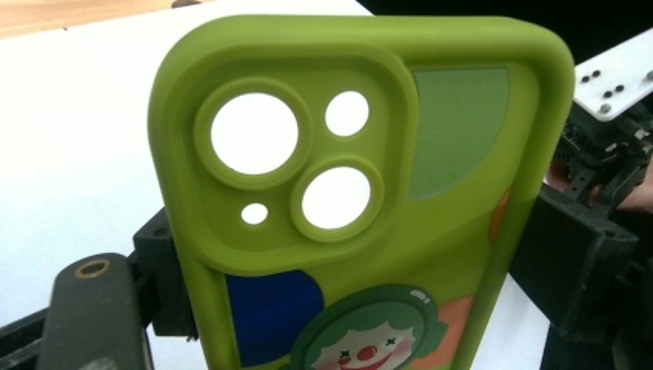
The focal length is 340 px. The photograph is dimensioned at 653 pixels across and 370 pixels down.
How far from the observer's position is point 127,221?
228 mm

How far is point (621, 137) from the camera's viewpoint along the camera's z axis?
0.767 feet

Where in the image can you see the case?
[347, 191]

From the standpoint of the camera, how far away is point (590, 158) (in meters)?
0.254

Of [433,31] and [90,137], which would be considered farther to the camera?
[90,137]

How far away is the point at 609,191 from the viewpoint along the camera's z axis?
0.240m

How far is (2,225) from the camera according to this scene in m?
0.201

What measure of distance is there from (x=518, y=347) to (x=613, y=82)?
21.8cm

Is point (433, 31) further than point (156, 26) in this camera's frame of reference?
No

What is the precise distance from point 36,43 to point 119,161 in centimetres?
13.8

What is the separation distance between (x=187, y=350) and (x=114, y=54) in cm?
26.6

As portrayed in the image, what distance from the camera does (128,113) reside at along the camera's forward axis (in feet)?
0.901

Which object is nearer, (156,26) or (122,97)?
(122,97)

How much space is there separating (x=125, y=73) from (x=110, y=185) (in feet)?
0.392

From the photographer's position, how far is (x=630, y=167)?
239mm

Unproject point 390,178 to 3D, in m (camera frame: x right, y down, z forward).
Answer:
(0.012, -0.001, 0.063)

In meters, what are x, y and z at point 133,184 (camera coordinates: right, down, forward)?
(-0.141, -0.001, 0.243)

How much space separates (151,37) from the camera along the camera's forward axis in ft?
1.087
